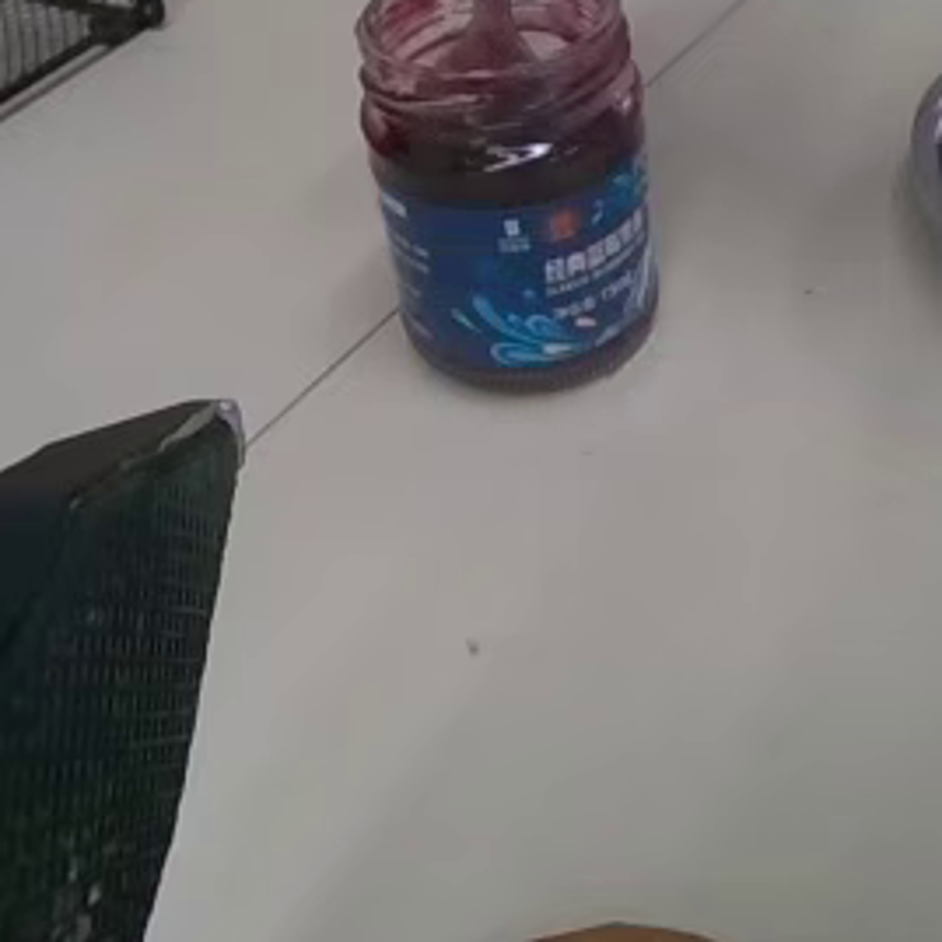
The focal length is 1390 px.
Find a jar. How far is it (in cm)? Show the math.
Pixel: (509, 169)
Endpoints: (379, 186), (644, 160)
Apparent size = sqrt((644 - 379)^2 + (186 - 160)^2) = 266 px
Actual size ≈ 5.2 cm
Depth = focal length * actual size / apparent size = 1390 * 5.2 / 266 = 27.2 cm
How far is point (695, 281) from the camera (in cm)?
32.5
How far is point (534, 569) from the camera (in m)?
0.265
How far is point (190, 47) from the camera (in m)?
0.436
